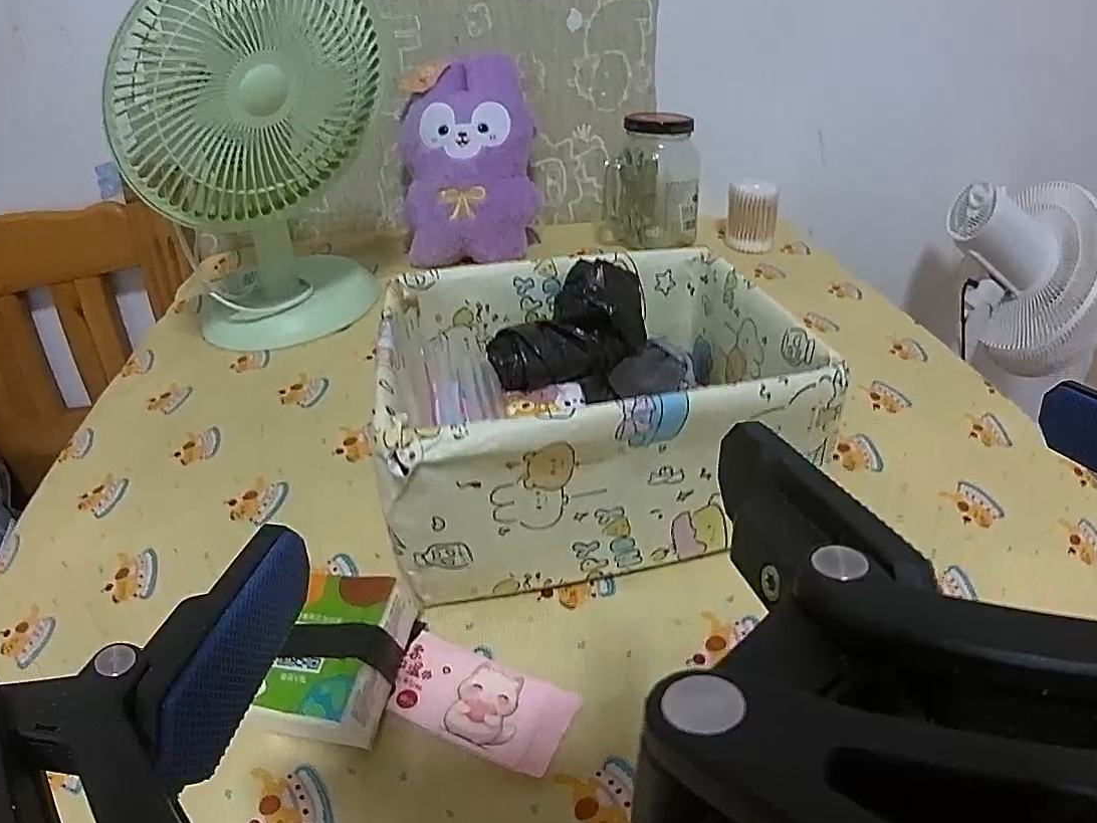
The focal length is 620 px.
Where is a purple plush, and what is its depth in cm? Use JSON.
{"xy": [466, 166], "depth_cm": 56.8}
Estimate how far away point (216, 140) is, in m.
0.346
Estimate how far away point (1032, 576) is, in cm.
23.8
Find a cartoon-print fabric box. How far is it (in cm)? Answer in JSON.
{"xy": [552, 507], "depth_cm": 23.4}
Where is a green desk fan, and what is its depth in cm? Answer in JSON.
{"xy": [250, 136], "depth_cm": 35.6}
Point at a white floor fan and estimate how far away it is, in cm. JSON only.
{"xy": [1044, 276], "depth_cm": 62.4}
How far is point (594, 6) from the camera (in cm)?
60.2
